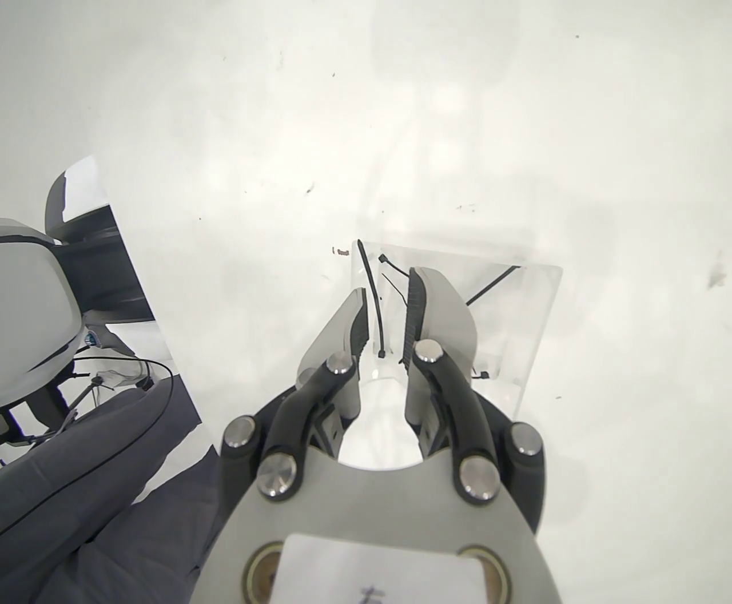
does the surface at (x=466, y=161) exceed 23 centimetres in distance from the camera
no

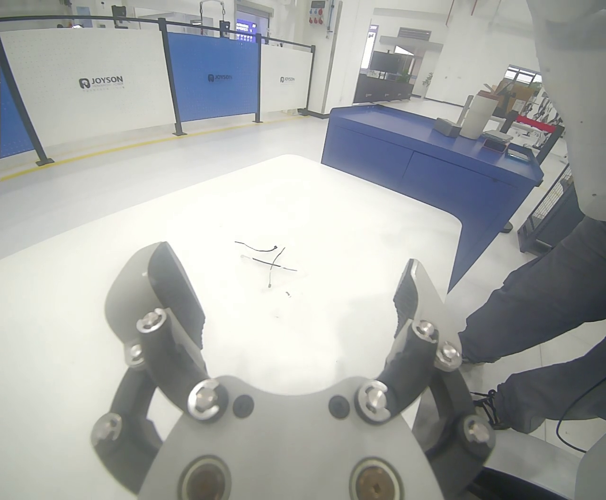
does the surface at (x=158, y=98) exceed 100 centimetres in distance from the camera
yes

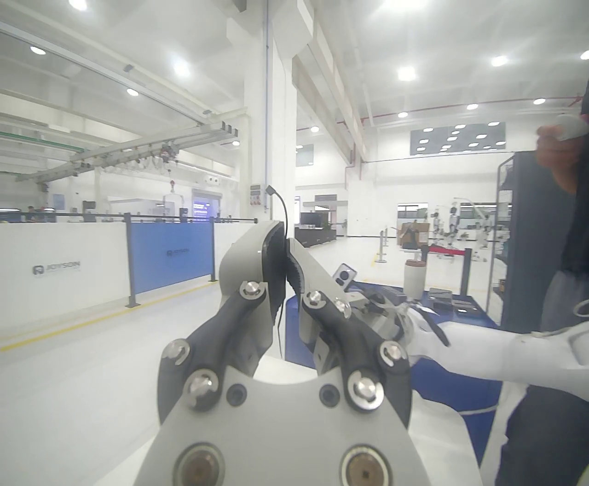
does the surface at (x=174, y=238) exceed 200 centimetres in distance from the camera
yes

